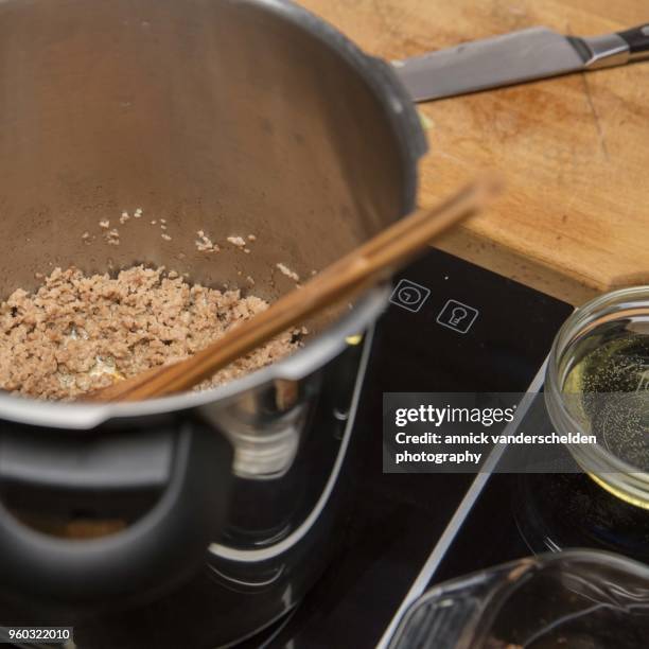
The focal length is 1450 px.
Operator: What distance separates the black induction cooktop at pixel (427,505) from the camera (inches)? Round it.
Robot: 27 in.
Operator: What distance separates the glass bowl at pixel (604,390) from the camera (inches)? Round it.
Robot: 28 in.
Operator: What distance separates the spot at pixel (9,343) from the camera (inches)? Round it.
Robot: 28 in.
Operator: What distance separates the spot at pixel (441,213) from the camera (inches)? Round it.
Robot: 18 in.
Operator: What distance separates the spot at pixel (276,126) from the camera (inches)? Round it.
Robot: 26 in.
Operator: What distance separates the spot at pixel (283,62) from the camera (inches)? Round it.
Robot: 25 in.
